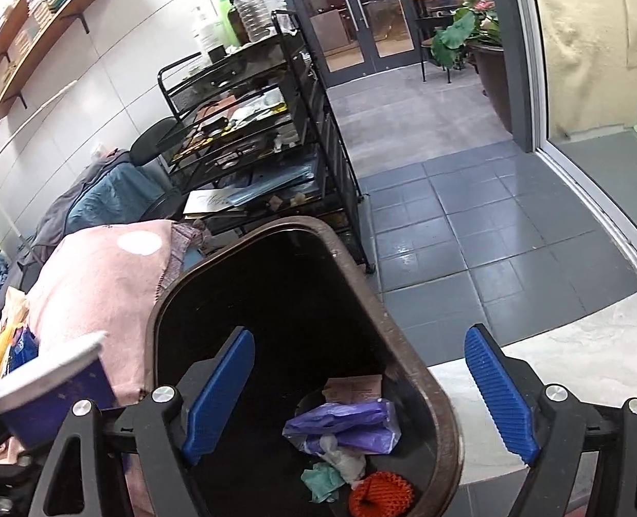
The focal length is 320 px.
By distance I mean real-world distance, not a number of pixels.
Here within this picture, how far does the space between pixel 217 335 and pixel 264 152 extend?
43.2cm

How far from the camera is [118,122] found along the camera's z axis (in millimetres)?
1192

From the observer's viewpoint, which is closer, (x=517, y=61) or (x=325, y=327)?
(x=325, y=327)

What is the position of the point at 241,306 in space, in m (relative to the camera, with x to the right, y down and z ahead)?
(-0.090, 0.055, 0.358)

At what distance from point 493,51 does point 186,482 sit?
1836 millimetres

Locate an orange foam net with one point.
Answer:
[382, 499]

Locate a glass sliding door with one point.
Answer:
(611, 122)

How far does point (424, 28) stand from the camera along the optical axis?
277.6cm

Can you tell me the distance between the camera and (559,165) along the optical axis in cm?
104.5

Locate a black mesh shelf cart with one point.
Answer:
[251,132]

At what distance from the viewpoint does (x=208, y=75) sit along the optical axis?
666 millimetres

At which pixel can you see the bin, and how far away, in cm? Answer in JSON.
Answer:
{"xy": [449, 435], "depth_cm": 12.9}

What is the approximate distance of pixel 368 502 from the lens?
30.2 cm

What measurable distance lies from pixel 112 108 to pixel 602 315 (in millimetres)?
2056

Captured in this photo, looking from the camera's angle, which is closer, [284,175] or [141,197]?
[284,175]

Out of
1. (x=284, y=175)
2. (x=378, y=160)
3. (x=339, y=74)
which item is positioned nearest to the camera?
(x=284, y=175)

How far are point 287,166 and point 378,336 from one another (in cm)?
66.1

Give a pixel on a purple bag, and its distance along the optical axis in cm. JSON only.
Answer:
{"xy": [343, 427], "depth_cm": 37.2}

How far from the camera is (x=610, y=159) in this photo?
2.852 feet

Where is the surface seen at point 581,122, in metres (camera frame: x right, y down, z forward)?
(1.212, -0.644, 0.993)

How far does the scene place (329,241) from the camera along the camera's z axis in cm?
27.0

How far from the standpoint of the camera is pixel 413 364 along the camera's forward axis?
0.166 meters
